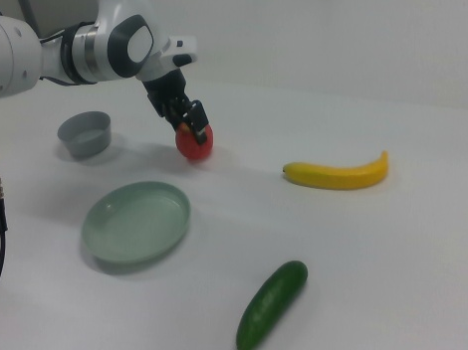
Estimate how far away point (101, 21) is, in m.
0.969
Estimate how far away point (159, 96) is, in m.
1.104
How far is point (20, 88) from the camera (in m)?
0.779
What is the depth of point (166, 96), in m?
1.103
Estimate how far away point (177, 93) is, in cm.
110.8
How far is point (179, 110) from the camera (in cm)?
113.7
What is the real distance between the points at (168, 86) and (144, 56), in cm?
12.2
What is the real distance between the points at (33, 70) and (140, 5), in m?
0.285
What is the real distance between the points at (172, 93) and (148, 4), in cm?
17.3
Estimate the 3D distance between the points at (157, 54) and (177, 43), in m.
0.047
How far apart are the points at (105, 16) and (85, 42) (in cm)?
5.3
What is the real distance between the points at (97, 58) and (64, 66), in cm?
7.2
